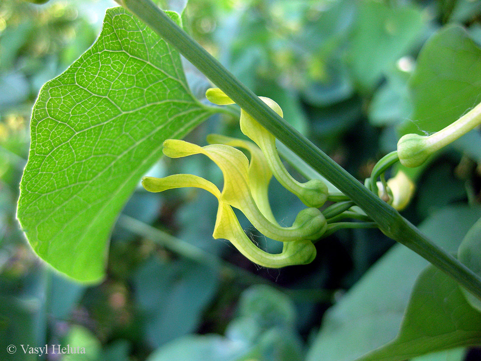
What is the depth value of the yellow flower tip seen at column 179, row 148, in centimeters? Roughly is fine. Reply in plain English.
The depth of the yellow flower tip seen at column 179, row 148 is 7 centimeters.
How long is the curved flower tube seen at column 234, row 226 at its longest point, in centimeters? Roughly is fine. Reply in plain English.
In real life, the curved flower tube seen at column 234, row 226 is about 3 centimeters long.
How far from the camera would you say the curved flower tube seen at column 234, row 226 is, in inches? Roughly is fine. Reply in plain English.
The distance from the camera to the curved flower tube seen at column 234, row 226 is 3 inches.
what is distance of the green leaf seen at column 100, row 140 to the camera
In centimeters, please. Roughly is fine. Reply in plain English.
Measured from the camera, the green leaf seen at column 100, row 140 is 9 centimeters away.
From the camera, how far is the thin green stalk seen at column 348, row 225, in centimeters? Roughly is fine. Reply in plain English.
In camera coordinates, the thin green stalk seen at column 348, row 225 has a depth of 7 centimeters.
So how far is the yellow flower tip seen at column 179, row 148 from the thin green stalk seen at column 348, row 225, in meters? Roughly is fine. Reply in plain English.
The vector from the yellow flower tip seen at column 179, row 148 to the thin green stalk seen at column 348, row 225 has a length of 0.03 meters.
